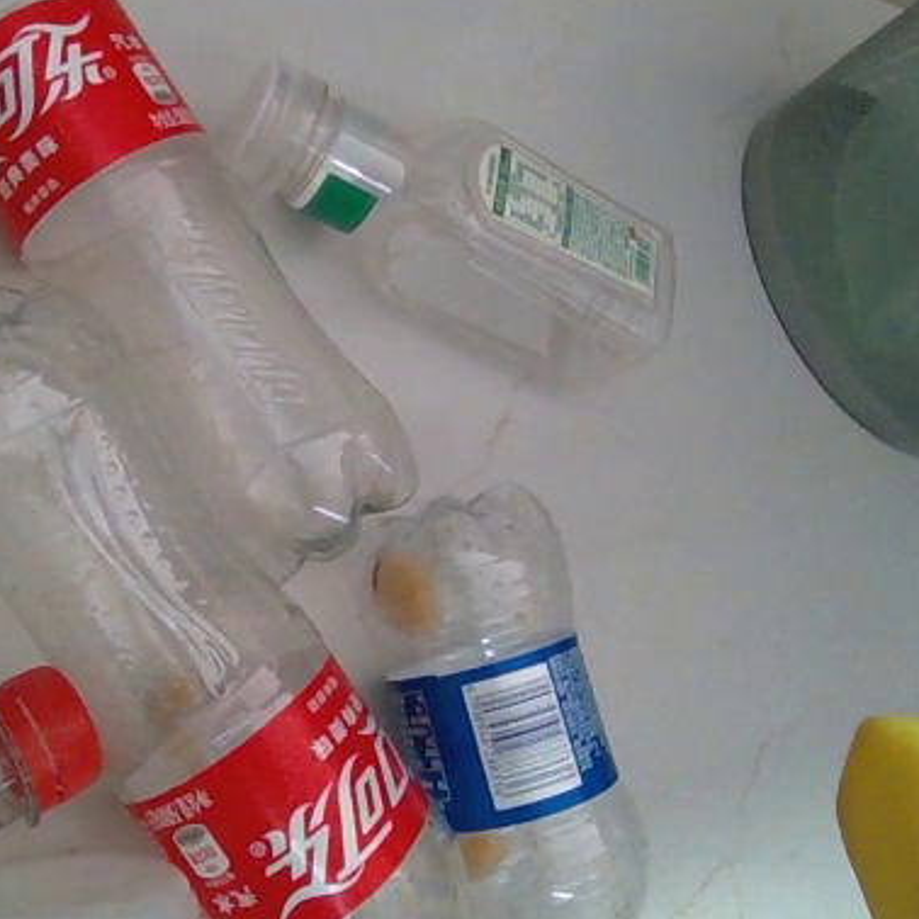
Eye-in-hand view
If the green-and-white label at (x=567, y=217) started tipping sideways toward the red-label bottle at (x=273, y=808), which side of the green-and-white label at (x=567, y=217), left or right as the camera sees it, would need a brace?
left
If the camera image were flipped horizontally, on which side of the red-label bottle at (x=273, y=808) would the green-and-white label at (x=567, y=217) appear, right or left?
left
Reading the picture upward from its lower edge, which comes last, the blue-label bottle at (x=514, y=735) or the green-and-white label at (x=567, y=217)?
the green-and-white label
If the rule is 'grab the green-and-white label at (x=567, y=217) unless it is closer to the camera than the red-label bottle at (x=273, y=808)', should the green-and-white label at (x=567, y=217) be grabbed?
yes
